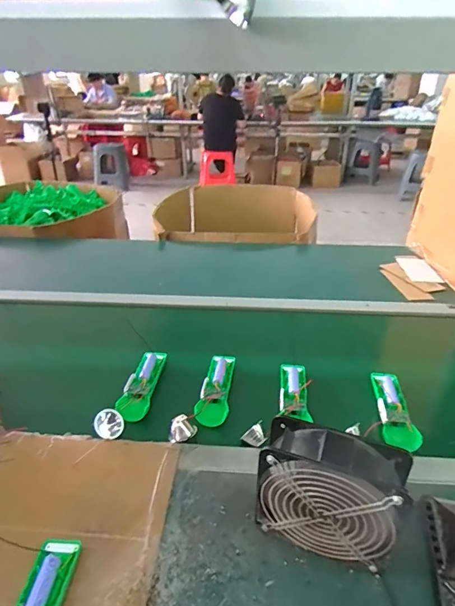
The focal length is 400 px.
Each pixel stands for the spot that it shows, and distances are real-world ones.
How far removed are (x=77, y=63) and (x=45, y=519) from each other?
504mm

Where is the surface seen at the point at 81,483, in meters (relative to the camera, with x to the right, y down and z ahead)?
(-0.183, 0.226, 0.507)

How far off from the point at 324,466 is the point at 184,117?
2.692 metres

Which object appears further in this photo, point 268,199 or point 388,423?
point 268,199

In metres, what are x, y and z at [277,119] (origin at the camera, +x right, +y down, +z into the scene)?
(0.324, -1.186, 2.609)

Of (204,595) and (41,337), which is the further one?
(41,337)

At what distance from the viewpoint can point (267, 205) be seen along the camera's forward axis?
1.555m

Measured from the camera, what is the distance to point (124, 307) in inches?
33.79

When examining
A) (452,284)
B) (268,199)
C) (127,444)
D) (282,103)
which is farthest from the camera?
(282,103)

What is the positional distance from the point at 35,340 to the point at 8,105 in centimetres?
147.9

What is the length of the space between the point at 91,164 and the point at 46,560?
8.311 feet

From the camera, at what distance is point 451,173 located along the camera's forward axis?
92.3 centimetres

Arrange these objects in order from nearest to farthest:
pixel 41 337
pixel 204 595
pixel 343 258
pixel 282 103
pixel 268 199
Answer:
pixel 204 595 → pixel 41 337 → pixel 343 258 → pixel 268 199 → pixel 282 103

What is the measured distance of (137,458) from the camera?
533 millimetres

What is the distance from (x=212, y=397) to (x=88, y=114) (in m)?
2.155

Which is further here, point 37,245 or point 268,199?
point 268,199

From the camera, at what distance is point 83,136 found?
238.2cm

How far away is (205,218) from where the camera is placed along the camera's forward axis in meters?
1.558

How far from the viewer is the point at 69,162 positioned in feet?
8.021

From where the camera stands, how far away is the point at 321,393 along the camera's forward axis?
66.3 cm

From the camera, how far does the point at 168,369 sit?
2.385ft

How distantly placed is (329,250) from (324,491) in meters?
0.853

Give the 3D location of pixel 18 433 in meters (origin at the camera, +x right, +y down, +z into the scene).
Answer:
(-0.282, 0.176, 0.545)
